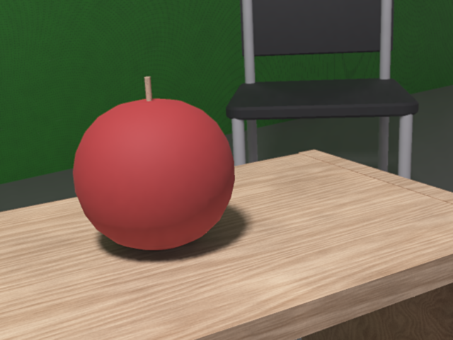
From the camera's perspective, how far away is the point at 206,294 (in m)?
0.235

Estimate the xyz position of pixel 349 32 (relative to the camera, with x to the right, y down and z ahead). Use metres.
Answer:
(0.341, -0.380, 1.722)

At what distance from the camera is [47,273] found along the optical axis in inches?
10.24

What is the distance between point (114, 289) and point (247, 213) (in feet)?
0.317

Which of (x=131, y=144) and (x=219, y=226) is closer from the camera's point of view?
(x=131, y=144)

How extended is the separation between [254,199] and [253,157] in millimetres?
1502

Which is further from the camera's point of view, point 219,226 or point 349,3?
point 349,3

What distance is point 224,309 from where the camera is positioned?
0.732ft

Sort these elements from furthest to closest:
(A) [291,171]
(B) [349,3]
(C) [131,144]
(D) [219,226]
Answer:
(B) [349,3]
(A) [291,171]
(D) [219,226]
(C) [131,144]

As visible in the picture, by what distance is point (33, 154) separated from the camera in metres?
2.619

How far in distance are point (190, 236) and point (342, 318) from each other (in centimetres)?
7.1

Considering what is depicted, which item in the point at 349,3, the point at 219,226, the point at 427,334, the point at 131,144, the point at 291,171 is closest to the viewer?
the point at 131,144

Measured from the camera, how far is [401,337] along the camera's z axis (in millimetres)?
370

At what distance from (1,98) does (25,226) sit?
234.1 centimetres

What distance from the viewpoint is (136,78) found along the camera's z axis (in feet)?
9.378

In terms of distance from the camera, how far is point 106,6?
270.0 centimetres

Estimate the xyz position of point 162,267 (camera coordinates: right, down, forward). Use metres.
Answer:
(-0.027, 0.041, 0.260)

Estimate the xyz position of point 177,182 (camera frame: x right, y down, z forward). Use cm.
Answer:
(-1.9, 0.5, 24.5)

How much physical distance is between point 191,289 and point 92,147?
70 millimetres

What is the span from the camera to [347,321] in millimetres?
415

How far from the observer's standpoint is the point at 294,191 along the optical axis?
1.147 feet

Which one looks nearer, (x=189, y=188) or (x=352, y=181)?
(x=189, y=188)

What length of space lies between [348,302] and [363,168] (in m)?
0.164
